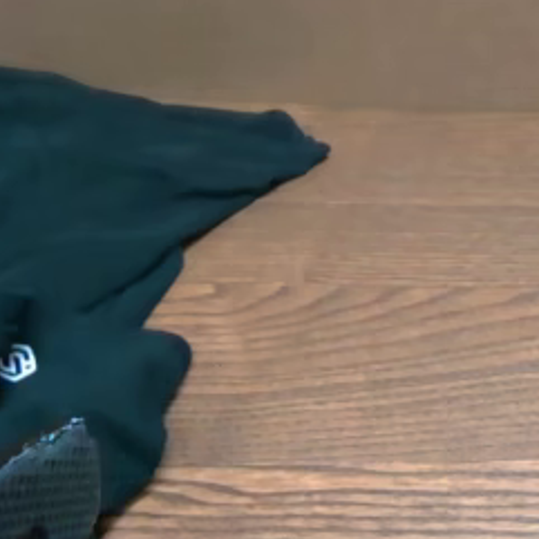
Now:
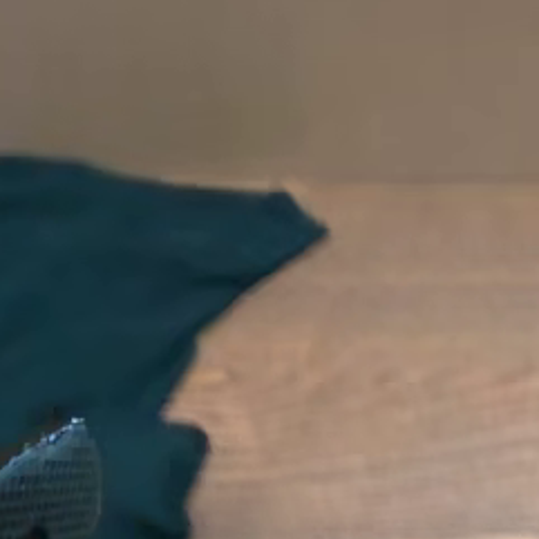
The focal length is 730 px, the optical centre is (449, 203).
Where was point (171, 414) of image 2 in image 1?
[151, 326]
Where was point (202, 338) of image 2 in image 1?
[188, 251]
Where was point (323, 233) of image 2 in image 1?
[322, 152]
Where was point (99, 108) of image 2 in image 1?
[84, 17]
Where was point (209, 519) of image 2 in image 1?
[188, 434]
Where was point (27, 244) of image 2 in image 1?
[1, 151]
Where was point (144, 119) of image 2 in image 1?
[132, 31]
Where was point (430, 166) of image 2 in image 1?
[439, 92]
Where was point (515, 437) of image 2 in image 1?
[532, 358]
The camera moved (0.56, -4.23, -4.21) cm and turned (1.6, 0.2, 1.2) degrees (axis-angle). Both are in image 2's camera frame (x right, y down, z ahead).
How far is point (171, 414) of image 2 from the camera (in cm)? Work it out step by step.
In image 1: (151, 326)
Lens distortion: small
With the camera's turn undone = (151, 326) rotated by (-1.6, -0.2, -1.2) degrees = (149, 354)
Parallax in y = 354 − 414 = -60 px
Pixels from centre = 354 − 203 = 151 px
Depth = (focal length × move down − pixels from centre × move ahead) ÷ parallax = (730 × (-4.23) − 151 × (-4.21)) ÷ (-60) = (-3087.9 − (-635.71)) ÷ (-60) = -2452.19 ÷ (-60) = 40.9 cm
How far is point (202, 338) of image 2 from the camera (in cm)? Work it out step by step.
In image 1: (188, 251)
Lens distortion: small
With the camera's turn undone = (188, 251) rotated by (-1.6, -0.2, -1.2) degrees = (186, 277)
Parallax in y = 277 − 338 = -61 px
Pixels from centre = 277 − 203 = 74 px
Depth = (focal length × move down − pixels from centre × move ahead) ÷ parallax = (730 × (-4.23) − 74 × (-4.21)) ÷ (-61) = (-3087.9 − (-311.54)) ÷ (-61) = -2776.36 ÷ (-61) = 45.5 cm
